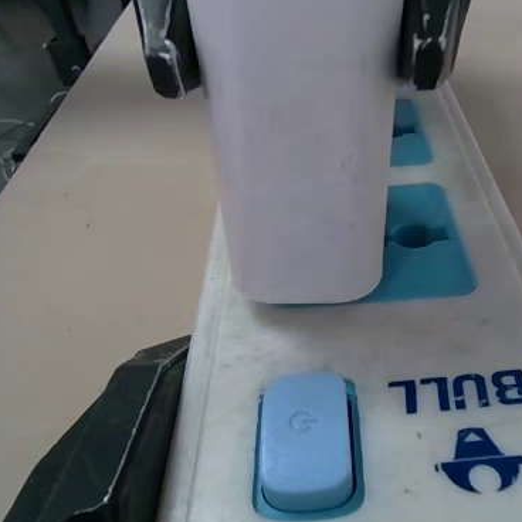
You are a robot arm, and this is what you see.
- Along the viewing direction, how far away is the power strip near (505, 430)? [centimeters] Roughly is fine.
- 7 cm
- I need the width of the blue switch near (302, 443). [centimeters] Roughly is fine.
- 1 cm
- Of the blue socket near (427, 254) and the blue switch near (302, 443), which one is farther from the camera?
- the blue socket
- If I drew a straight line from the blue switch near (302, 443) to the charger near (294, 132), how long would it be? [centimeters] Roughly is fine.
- 4 cm
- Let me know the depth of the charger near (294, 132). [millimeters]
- 70 mm
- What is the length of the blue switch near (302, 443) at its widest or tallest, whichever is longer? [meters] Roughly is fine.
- 0.02 m
